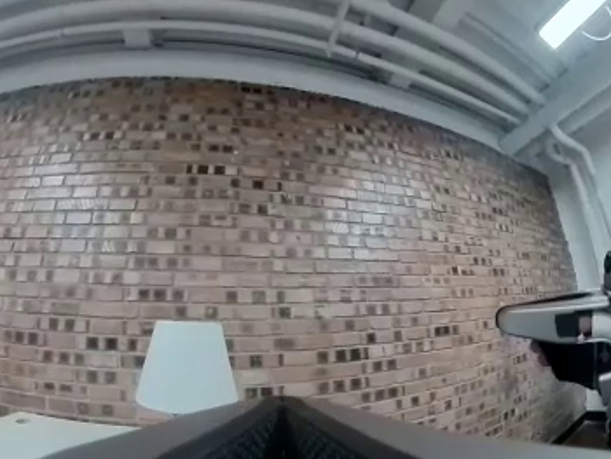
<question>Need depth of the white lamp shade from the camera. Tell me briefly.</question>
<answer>Approximately 46.4 centimeters.</answer>
